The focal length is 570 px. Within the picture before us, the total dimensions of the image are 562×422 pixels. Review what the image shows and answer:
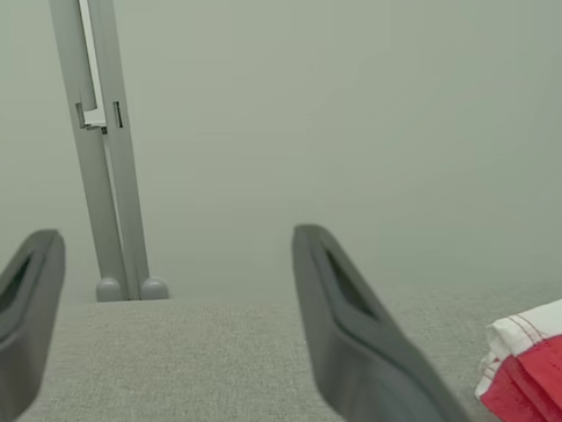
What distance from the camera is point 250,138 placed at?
76.4 cm

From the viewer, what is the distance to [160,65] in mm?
721

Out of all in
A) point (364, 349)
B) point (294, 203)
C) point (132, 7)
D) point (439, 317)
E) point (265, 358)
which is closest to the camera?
point (364, 349)

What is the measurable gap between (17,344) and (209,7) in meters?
0.68

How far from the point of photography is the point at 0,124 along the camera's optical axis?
0.73 metres

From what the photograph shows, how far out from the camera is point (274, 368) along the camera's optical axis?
0.40m

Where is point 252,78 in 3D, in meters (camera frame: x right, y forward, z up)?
(-0.037, 0.737, 0.169)

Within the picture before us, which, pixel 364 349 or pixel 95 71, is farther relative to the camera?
pixel 95 71

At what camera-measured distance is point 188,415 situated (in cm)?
34.9

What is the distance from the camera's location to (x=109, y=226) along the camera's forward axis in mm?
799

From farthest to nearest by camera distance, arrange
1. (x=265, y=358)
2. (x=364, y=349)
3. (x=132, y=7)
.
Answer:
(x=132, y=7), (x=265, y=358), (x=364, y=349)

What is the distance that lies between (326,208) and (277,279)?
0.410 feet

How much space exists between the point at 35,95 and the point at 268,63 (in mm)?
314

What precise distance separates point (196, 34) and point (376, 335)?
676 millimetres

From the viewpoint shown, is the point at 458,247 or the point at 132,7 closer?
the point at 132,7

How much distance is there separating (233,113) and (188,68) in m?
0.08

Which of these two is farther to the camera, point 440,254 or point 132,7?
point 440,254

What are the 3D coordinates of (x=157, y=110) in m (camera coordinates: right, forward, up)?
(-0.162, 0.739, 0.132)

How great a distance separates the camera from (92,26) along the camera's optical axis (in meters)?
0.70

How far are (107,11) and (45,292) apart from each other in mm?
679

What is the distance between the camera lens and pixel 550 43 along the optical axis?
29.93 inches

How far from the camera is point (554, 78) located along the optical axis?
2.543ft

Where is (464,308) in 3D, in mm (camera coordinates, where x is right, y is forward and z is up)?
(138, 482, -75)
